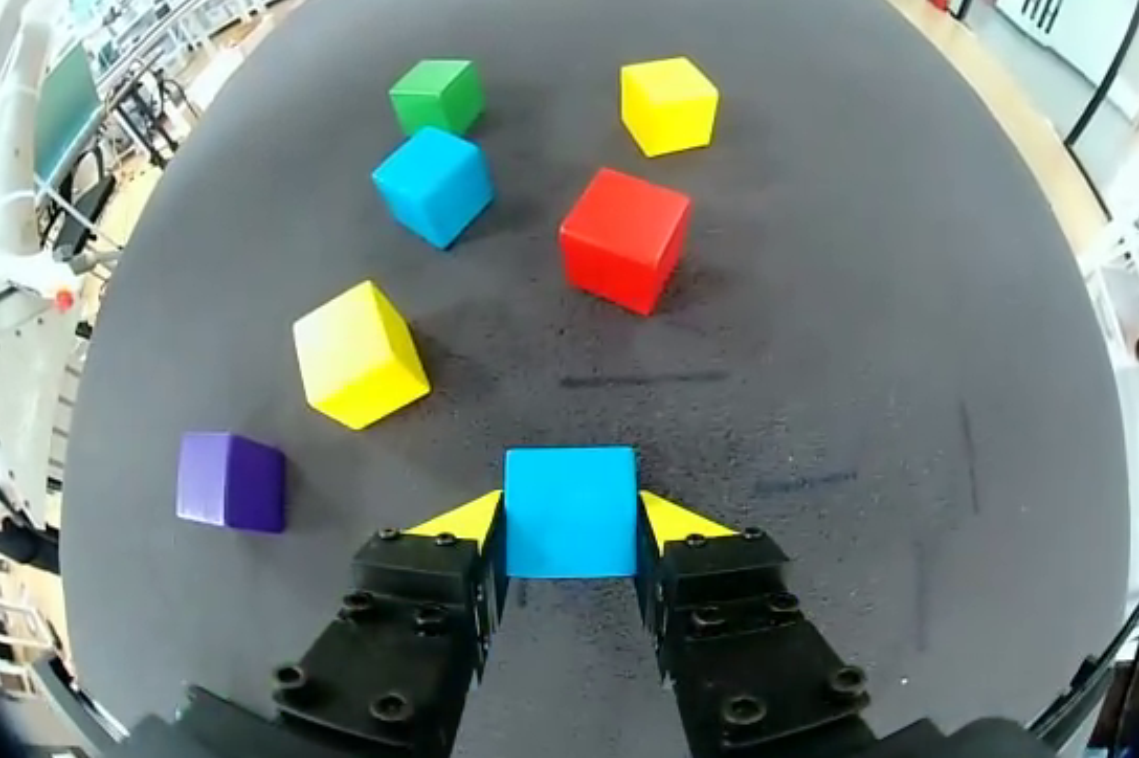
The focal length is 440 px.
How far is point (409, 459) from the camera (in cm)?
12.8
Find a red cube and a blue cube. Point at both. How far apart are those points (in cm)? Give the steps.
Red cube: pixel (627, 239), depth ≈ 12.3 cm
Blue cube: pixel (570, 511), depth ≈ 9.2 cm
Gap in the image plane ≈ 6.8 cm
Depth gap = 12.3 - 9.2 = 3.1 cm
Total distance = √(gap in the image plane² + depth gap²) = √(6.8² + 3.1²) = 7.5 cm
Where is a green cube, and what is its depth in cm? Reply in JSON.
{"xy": [438, 95], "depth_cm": 16.1}
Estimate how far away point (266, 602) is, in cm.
10.6
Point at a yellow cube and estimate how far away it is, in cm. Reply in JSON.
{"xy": [361, 354], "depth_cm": 11.1}
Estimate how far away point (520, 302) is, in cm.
14.9
